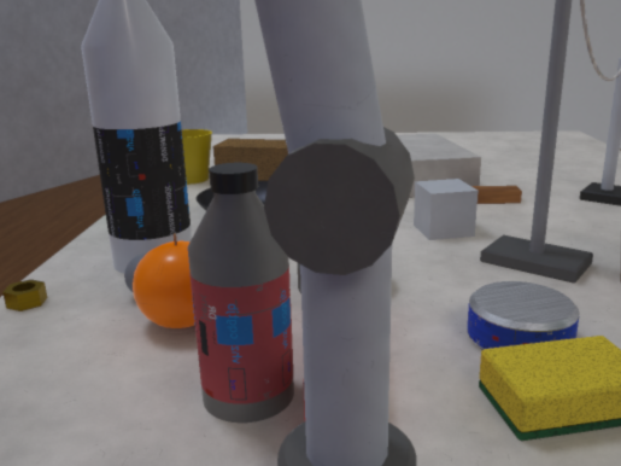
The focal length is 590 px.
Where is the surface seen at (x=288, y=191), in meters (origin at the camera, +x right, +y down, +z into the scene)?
(-0.009, -0.017, 0.242)

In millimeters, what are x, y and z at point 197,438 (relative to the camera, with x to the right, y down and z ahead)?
(-72, 132, 381)

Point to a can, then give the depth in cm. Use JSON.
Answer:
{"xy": [520, 315], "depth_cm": 45.0}

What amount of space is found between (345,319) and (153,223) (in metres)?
0.396

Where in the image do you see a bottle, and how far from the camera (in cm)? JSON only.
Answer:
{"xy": [135, 118], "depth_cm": 57.9}

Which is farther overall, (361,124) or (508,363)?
(508,363)

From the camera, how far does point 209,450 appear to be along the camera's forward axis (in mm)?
370

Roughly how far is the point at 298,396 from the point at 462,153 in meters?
0.586

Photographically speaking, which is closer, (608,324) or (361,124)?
(361,124)

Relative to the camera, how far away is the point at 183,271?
0.485m

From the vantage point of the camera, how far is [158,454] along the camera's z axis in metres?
0.368

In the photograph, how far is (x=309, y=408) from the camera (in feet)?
0.971

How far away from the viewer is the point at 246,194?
366 millimetres

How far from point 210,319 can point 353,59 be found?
0.202 meters

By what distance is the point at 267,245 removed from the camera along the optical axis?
36.5cm

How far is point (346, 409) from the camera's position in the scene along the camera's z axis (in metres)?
0.282

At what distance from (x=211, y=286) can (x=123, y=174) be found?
27.9 cm

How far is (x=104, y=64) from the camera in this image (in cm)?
56.2

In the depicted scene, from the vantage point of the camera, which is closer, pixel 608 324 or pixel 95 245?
pixel 608 324

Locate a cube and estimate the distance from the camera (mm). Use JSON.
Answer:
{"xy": [445, 209], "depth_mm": 700}
